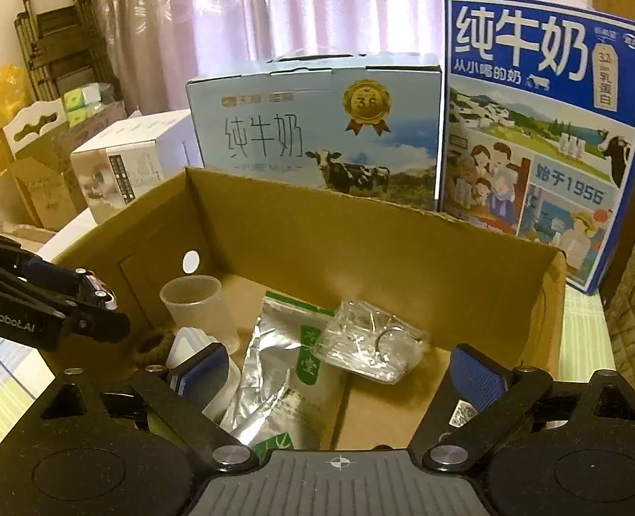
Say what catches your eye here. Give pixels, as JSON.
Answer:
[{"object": "brown hair tie", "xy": [157, 345]}]

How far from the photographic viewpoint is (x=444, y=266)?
0.792 ft

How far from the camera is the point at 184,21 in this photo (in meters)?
1.234

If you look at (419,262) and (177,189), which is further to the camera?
(177,189)

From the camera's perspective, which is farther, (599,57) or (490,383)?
(599,57)

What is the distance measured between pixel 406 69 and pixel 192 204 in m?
0.242

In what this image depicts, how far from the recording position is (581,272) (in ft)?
1.010

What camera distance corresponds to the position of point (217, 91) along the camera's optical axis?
35.8 cm

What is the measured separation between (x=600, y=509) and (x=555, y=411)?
0.043 metres

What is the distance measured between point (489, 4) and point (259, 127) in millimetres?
267

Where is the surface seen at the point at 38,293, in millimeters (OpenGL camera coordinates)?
(-135, -17, -141)

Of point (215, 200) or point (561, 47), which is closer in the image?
point (561, 47)

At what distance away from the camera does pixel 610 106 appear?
216mm

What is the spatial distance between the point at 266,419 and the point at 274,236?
15.9cm

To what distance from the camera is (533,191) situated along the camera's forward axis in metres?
0.323

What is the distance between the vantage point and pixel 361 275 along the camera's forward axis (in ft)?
0.959

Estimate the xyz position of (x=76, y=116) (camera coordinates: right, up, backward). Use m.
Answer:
(-0.945, 0.546, -1.145)

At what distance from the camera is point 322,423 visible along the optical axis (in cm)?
23.2
